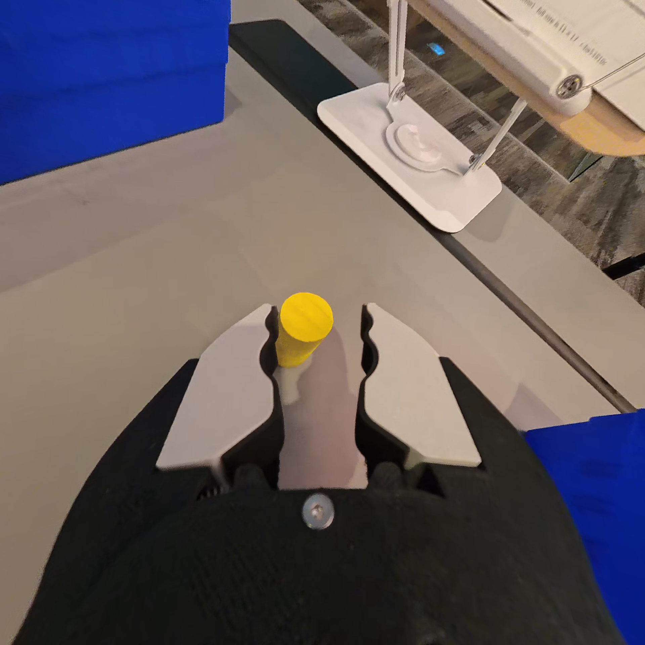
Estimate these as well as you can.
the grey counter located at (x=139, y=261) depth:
19.8cm.
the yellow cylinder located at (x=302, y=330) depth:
14.6cm.
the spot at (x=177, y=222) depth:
21.8cm.
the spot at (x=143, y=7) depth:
16.6cm.
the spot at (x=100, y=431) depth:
15.5cm.
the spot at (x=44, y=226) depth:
19.0cm.
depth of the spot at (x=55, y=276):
17.9cm.
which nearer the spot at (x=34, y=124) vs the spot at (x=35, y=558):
The spot at (x=35, y=558).
